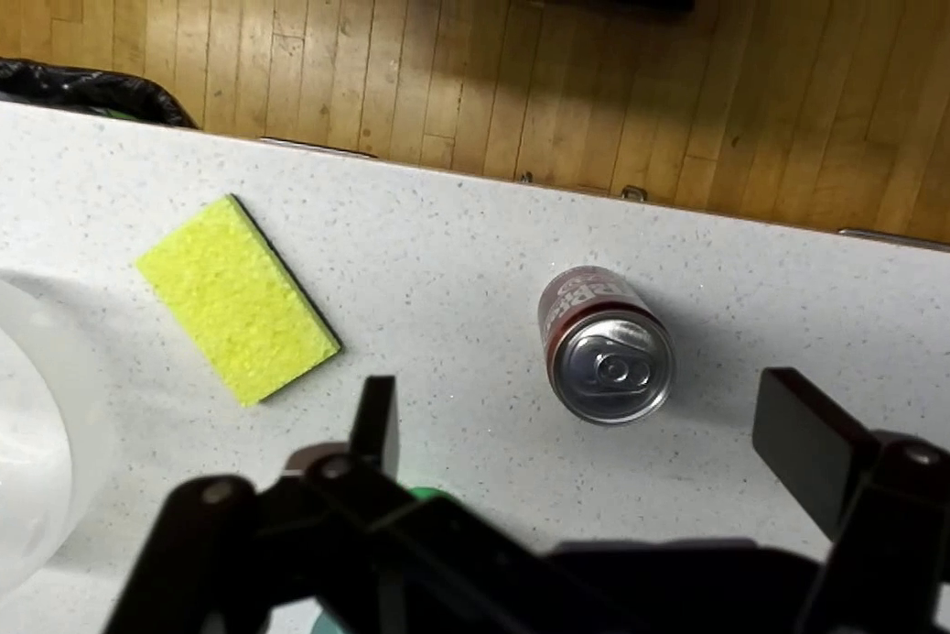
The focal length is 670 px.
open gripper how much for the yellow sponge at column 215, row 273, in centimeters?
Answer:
approximately 7.2 cm
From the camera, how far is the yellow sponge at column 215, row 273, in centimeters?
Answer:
approximately 39.1 cm
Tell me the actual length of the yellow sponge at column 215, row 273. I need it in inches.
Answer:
approximately 4.3 in
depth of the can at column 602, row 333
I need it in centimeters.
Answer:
approximately 29.1 cm
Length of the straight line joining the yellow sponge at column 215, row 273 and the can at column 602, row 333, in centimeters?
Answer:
approximately 22.8 cm
